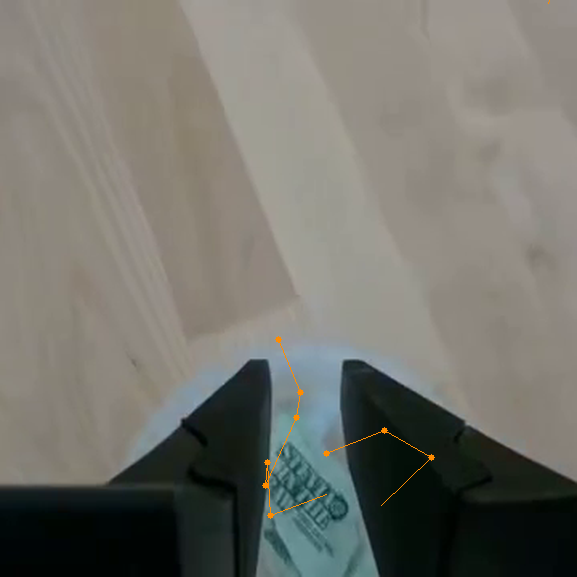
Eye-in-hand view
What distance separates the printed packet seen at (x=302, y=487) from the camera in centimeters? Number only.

18.8

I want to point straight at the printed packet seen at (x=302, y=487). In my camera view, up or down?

down

